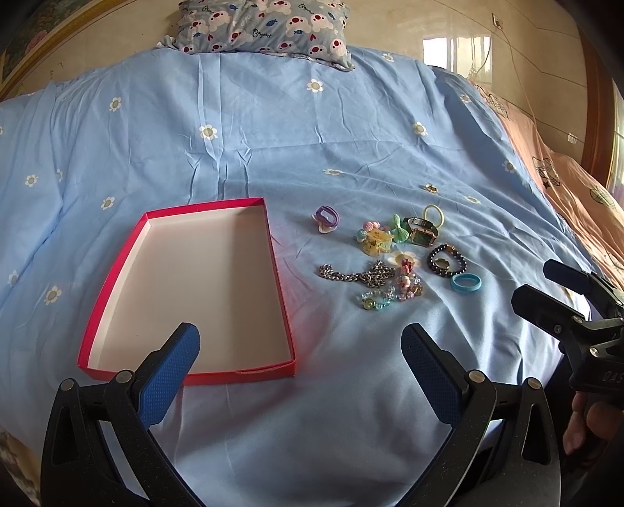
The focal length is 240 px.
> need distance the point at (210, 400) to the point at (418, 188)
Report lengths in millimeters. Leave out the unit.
533
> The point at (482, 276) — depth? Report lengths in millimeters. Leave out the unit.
248
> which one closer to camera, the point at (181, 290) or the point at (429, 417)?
point at (429, 417)
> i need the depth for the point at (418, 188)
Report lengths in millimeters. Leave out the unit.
475
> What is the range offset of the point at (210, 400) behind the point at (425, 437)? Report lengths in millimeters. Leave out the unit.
40
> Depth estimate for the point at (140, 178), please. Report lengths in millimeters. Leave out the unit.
498
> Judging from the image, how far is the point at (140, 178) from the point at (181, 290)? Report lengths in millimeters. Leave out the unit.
439
